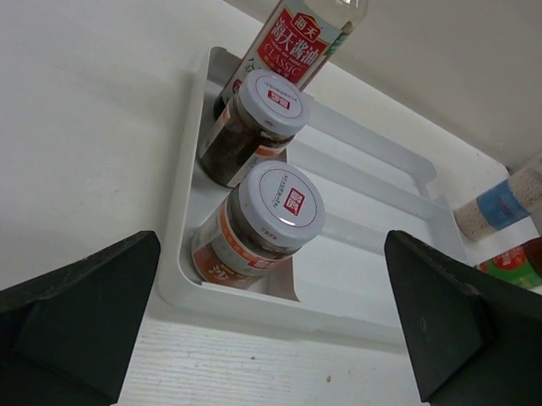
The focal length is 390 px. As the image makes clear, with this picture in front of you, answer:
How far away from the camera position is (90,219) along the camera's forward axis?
28.0 cm

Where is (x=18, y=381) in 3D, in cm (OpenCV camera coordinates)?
(-4.8, 3.4, 7.6)

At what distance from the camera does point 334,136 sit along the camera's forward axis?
0.504 metres

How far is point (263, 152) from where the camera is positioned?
0.321 metres

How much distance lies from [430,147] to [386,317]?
0.395m

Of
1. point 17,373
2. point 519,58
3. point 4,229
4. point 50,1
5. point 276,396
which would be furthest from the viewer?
point 519,58

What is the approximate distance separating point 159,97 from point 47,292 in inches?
12.66

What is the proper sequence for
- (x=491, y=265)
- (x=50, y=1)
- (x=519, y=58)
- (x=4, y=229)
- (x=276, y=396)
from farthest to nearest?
(x=519, y=58)
(x=491, y=265)
(x=50, y=1)
(x=276, y=396)
(x=4, y=229)

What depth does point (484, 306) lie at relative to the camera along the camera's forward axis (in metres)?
0.076

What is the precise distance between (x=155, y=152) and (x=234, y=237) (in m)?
0.135

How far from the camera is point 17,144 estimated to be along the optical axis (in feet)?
0.917

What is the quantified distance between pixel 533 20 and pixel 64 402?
0.763 meters

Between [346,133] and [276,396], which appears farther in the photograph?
[346,133]

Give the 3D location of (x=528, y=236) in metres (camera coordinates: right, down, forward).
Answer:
(0.483, 0.063, 0.708)

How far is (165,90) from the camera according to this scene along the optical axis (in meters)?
0.390

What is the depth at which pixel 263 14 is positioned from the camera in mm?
596

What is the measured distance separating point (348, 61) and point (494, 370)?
660mm

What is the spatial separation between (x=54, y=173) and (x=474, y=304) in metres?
0.288

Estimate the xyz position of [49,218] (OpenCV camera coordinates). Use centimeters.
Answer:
(-14.9, 1.0, 26.5)

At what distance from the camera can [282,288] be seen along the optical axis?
1.014 feet

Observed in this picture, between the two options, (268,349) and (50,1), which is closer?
(268,349)

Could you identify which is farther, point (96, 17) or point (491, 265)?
point (491, 265)

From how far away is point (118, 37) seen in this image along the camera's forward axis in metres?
0.392
